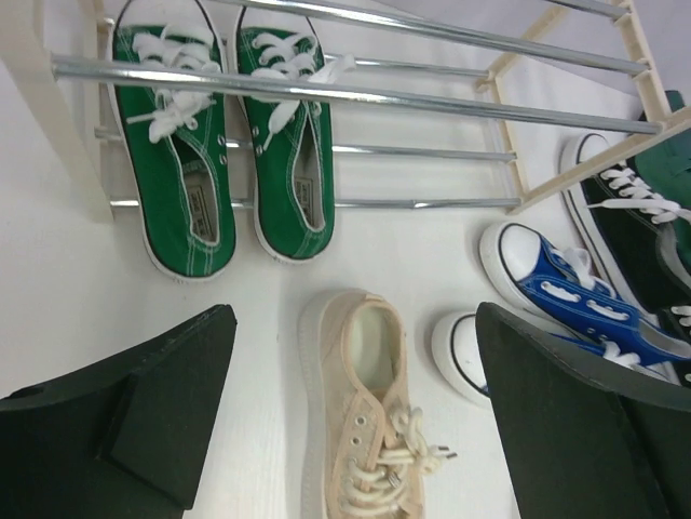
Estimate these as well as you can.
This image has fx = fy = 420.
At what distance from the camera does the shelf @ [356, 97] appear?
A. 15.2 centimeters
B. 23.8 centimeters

B

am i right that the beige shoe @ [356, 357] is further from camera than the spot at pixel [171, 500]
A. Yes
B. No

A

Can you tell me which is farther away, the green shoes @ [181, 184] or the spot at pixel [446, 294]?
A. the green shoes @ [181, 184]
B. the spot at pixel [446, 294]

B

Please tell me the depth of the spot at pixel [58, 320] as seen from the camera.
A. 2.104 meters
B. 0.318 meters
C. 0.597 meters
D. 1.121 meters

B

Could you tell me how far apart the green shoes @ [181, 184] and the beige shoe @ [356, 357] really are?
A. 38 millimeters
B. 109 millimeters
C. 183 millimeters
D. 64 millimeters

C

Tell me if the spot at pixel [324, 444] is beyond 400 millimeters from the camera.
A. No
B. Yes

A

